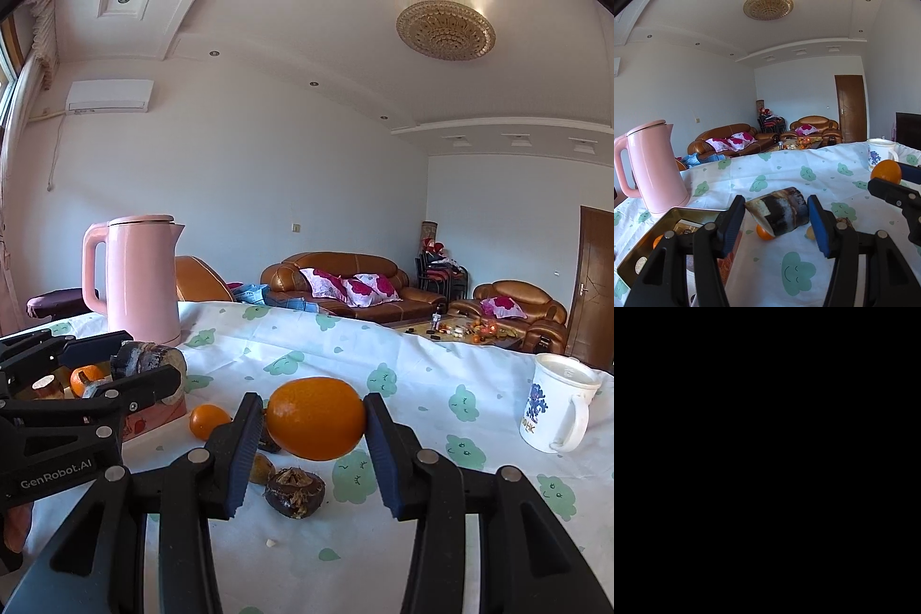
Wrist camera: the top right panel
The nearer to the camera, of the surface at <798, 209> and the open metal tin at <697, 211>, is the surface at <798, 209>.
Comparing the surface at <747, 113> with the surface at <757, 247>, the nearer to the camera is the surface at <757, 247>.
Relative to the camera, the pink kettle at <652, 165> sits at a depth of 26 centimeters.
Weighing the surface at <698, 214> against the surface at <762, 223> for camera distance, the nearer is the surface at <762, 223>.
In this image, the depth of the surface at <882, 83> is roughly 215 centimeters.
The distance from the camera to the surface at <897, 165> is 11 centimeters.
distance from the pink kettle at <652, 165> to the surface at <798, 209> is roughly 33 centimeters
The distance from the open metal tin at <697, 211> to the surface at <882, 83> is 367 centimeters.
